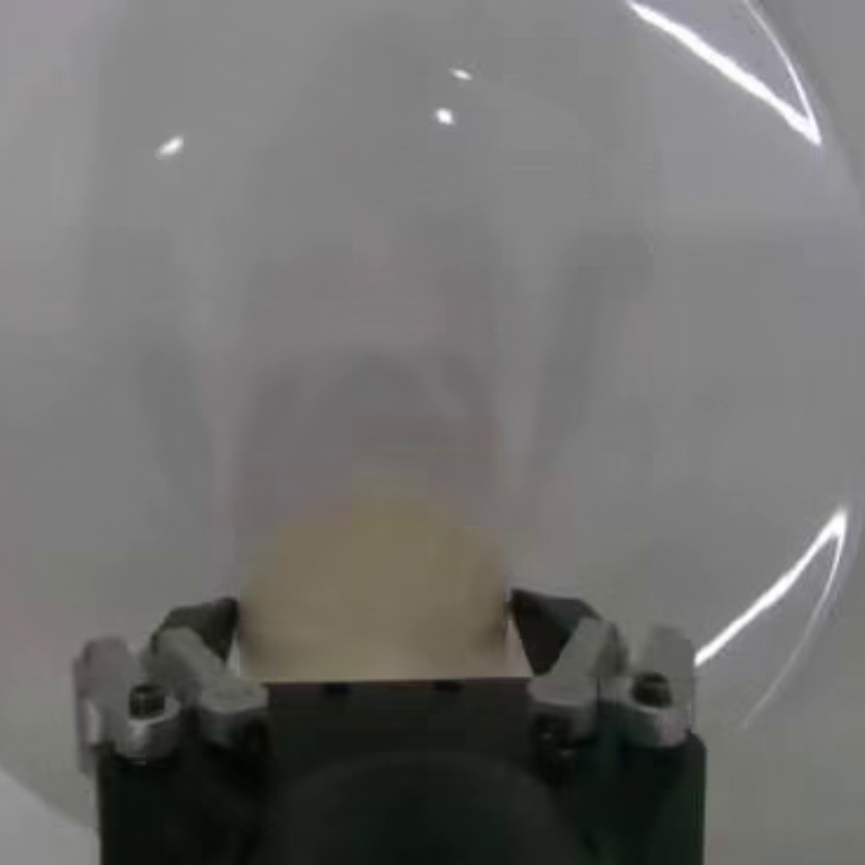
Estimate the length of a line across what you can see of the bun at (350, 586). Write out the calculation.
True size: about 8.0 cm
Opposite edges: (243, 590), (504, 581)
Apparent size = sqrt((504 - 243)^2 + (590 - 581)^2) = 261 px
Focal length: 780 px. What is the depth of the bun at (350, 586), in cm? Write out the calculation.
Depth = focal length * true size / apparent size = 780 * 8.0 / 261 = 23.9 cm
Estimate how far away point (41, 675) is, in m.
0.233
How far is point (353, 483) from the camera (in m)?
0.242
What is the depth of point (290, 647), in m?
0.230
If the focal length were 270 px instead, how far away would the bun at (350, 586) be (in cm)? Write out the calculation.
Depth = focal length * true size / apparent size = 270 * 8.0 / 261 = 8.3 cm
